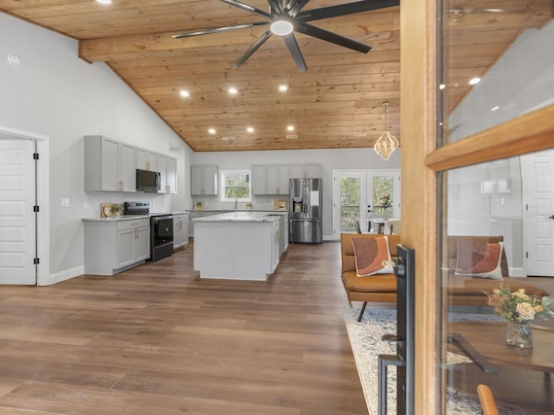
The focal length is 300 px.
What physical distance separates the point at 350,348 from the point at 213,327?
1.26m

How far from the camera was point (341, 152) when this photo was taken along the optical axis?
28.4ft

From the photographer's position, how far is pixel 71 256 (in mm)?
4690

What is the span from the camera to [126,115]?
5.96 m

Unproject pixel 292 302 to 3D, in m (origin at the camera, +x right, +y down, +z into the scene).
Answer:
(0.18, 1.12, 3.55)

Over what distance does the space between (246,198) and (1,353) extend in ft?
23.0

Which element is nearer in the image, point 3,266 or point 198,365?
point 198,365

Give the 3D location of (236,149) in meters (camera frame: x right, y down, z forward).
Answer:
(-1.22, -1.74, 8.97)

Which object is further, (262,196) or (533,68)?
(262,196)

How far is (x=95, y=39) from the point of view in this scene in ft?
15.6

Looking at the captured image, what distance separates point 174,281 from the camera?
14.6 feet

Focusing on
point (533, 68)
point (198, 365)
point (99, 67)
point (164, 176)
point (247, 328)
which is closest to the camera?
point (533, 68)

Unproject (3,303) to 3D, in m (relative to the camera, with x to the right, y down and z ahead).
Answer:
(-3.19, 1.12, 3.51)

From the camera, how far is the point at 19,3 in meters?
3.59

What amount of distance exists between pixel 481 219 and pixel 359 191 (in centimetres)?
845

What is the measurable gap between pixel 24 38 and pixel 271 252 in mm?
4359

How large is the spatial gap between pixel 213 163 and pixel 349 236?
6517 millimetres

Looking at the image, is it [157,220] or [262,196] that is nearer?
[157,220]

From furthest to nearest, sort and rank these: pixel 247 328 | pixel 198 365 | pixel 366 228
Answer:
1. pixel 366 228
2. pixel 247 328
3. pixel 198 365

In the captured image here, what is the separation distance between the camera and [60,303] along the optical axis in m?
3.52

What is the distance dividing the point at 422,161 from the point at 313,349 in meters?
2.33

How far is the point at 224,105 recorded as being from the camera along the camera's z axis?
6584 mm

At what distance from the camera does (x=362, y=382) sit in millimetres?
2009
